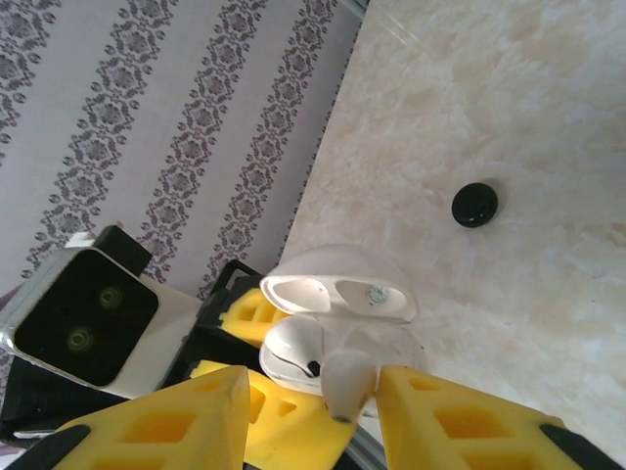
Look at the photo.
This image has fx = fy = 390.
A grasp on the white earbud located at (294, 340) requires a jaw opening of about 1.6 centimeters.
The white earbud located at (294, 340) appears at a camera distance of 10.7 centimeters.
